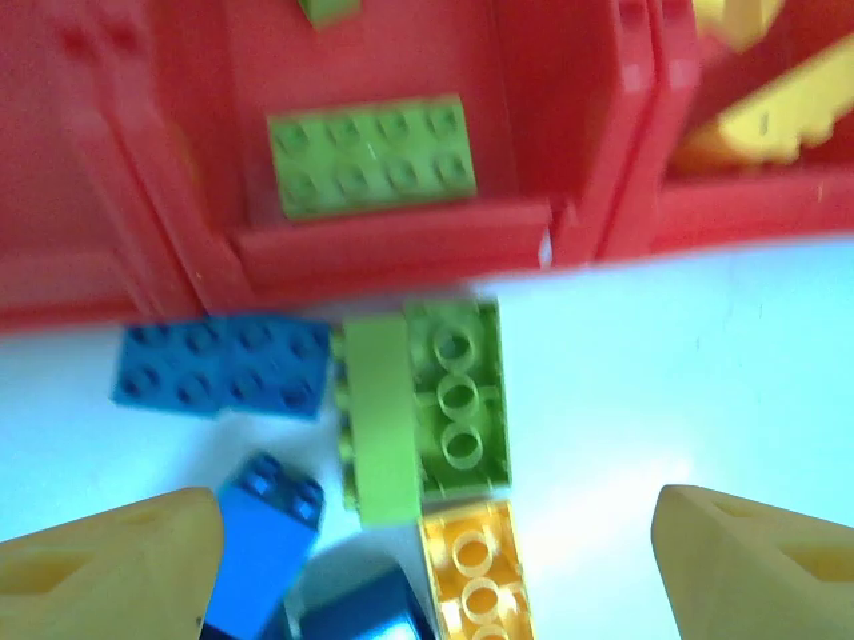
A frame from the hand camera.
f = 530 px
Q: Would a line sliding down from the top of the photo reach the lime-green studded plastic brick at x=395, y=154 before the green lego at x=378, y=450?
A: yes
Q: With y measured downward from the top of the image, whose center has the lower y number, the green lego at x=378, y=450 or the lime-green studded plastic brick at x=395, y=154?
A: the lime-green studded plastic brick
